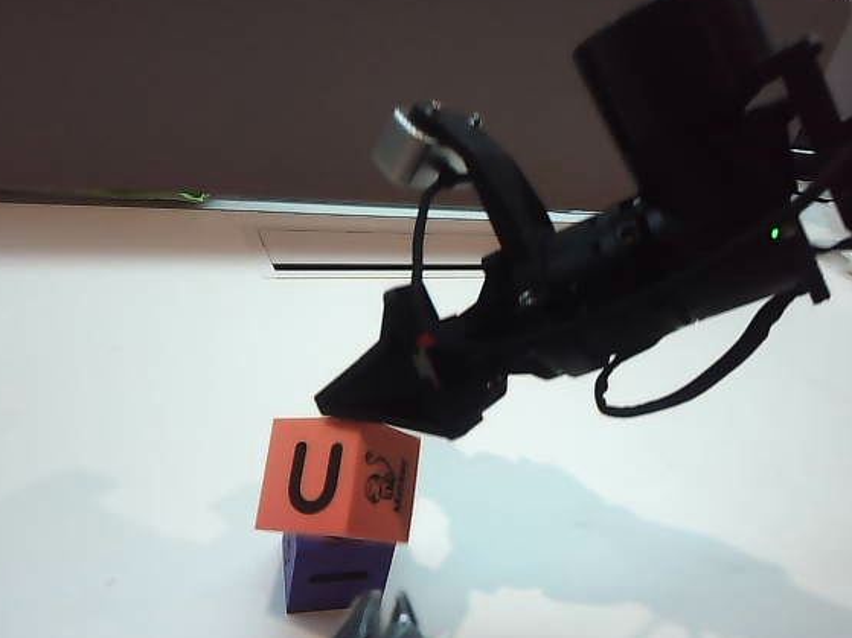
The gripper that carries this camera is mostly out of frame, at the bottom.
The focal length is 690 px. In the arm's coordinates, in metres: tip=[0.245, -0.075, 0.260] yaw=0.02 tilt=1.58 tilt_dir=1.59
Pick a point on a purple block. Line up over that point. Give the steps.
Purple block: at (326, 570)
Spot straight below the gripper: below the picture
Gap right in the picture ≈ -0.023 m
Gap up in the picture ≈ 0.194 m
Picture right, in the arm's axes = (cos(yaw), sin(yaw)) = (cos(0.02), sin(0.02)) = (1.000, 0.020)
Picture up, in the arm's axes = (-sin(yaw), cos(yaw)) = (-0.020, 1.000)
Move = gap right × picture right + gap up × picture up = -0.023 × (1.000, 0.020) + 0.194 × (-0.020, 1.000) = (-0.027, 0.194) m
New position = tip + move = (0.245, -0.075) + (-0.027, 0.194) = (0.218, 0.119) m
Distance to move = √((-0.027)² + 0.194²) = 0.196 m
Already lined up (within 0.02 m)? 0.196 ≥ 0.02, so no
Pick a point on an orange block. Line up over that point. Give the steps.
Orange block: at (340, 478)
Spot straight below the gripper: below the picture
Gap right in the picture ≈ -0.021 m
Gap up in the picture ≈ 0.186 m
Picture right, in the arm's axes = (cos(yaw), sin(yaw)) = (cos(0.02), sin(0.02)) = (1.000, 0.020)
Picture up, in the arm's axes = (-sin(yaw), cos(yaw)) = (-0.020, 1.000)
Move = gap right × picture right + gap up × picture up = -0.021 × (1.000, 0.020) + 0.186 × (-0.020, 1.000) = (-0.025, 0.186) m
New position = tip + move = (0.245, -0.075) + (-0.025, 0.186) = (0.220, 0.111) m
Distance to move = √((-0.025)² + 0.186²) = 0.188 m
Already lined up (within 0.02 m)? 0.188 ≥ 0.02, so no
